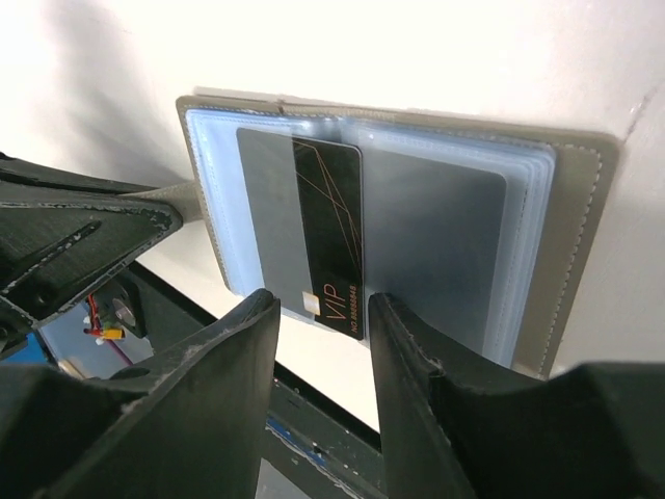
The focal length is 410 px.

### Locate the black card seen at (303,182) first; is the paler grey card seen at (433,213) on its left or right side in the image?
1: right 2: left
1

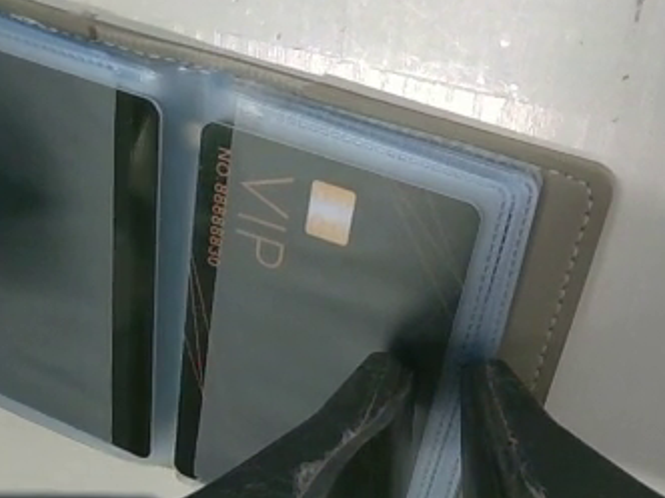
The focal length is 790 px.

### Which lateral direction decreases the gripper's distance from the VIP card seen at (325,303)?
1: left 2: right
1

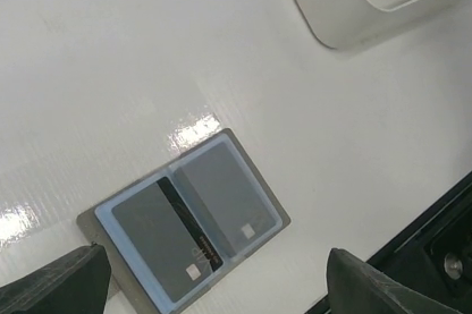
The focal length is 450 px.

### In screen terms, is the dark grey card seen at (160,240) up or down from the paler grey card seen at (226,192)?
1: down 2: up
1

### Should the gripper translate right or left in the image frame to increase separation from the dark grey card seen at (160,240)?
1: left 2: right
2

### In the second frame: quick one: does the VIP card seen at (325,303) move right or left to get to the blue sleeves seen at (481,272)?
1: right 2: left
1

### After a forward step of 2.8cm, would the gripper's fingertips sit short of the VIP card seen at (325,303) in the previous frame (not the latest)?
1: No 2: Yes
1

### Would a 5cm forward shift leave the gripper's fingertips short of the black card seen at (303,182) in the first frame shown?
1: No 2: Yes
1

